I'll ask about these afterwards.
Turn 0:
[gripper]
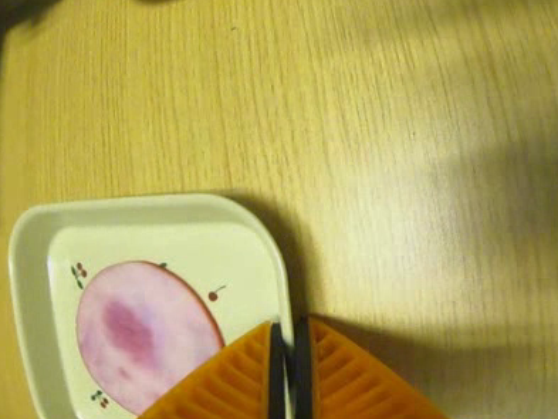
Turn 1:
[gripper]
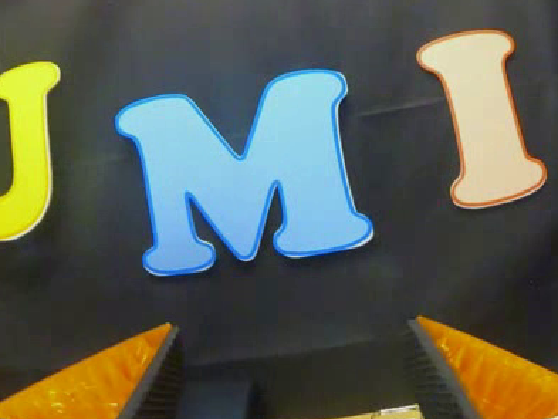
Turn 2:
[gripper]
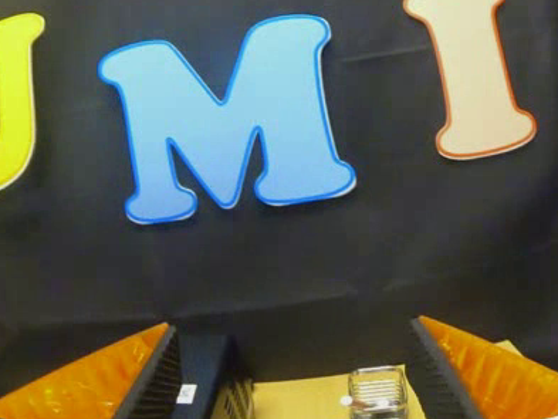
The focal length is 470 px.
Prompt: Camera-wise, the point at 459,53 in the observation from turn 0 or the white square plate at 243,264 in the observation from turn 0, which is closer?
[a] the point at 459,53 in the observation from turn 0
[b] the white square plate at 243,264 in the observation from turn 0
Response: a

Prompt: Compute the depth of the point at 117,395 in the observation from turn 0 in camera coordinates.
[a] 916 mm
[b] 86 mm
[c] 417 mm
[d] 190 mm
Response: d

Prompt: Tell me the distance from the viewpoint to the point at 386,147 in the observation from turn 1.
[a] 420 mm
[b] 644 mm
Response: b

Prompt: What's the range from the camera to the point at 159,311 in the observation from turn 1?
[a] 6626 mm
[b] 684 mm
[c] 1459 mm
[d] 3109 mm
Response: b

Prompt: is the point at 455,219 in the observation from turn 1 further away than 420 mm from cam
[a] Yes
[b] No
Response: a

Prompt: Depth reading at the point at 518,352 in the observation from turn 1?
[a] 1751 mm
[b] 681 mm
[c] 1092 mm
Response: b

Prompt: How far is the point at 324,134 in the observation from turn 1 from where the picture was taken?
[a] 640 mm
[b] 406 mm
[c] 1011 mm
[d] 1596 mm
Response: a

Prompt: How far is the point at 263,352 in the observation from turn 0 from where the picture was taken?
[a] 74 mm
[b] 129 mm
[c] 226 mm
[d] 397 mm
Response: b

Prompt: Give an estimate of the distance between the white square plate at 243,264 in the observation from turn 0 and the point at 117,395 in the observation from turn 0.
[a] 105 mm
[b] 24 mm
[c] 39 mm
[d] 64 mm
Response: a

